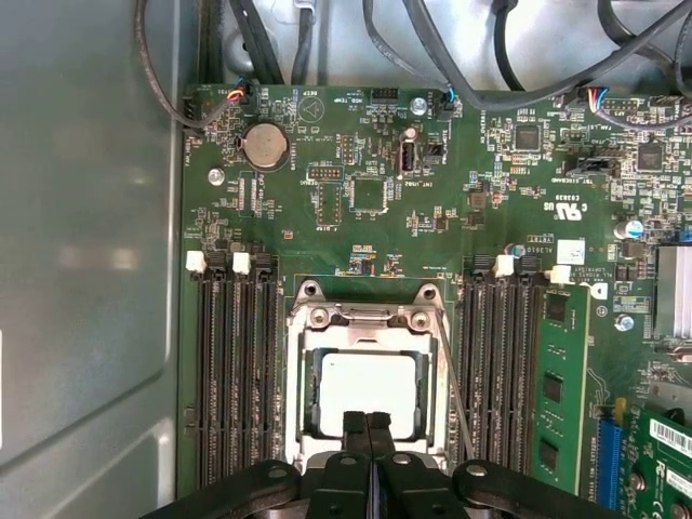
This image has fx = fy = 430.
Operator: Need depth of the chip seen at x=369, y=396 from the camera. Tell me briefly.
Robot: Somewhere near 7.7 inches.
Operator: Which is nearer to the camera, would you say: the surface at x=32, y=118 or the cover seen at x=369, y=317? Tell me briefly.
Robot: Looks like the surface at x=32, y=118.
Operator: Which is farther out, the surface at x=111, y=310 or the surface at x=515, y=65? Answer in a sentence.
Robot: The surface at x=515, y=65 is further.
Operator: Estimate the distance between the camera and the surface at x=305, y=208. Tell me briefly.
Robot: 8.0 inches or so.
